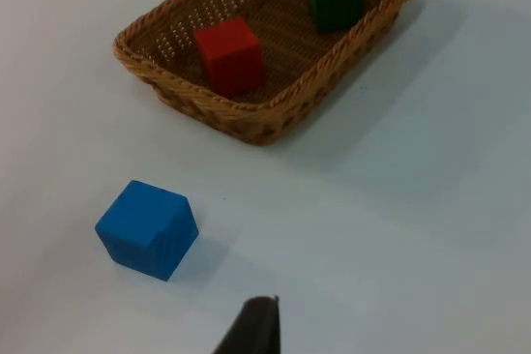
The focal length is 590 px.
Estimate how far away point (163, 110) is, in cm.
57.3
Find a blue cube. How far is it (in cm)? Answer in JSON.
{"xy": [146, 229], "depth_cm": 42.2}
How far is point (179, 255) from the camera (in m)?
0.456
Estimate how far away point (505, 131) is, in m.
0.529
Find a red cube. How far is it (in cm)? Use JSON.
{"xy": [230, 49], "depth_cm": 52.6}
